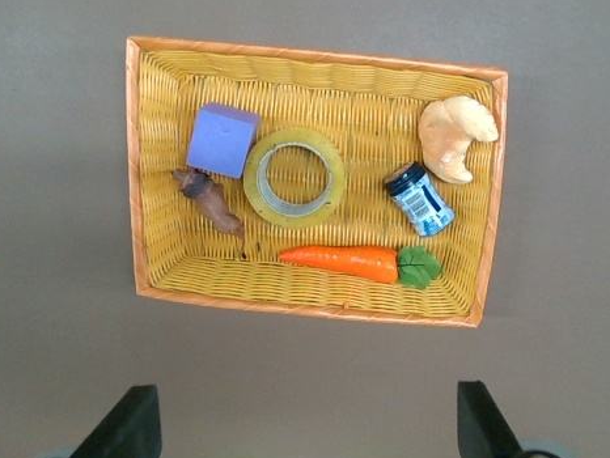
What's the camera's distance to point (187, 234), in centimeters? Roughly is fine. 62 centimeters
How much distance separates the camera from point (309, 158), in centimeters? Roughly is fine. 59 centimeters
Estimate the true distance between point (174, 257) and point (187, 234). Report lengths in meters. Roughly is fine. 0.03 meters
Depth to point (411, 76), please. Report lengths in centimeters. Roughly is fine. 51 centimeters
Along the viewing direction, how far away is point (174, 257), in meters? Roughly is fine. 0.62 meters
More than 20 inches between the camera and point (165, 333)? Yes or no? Yes
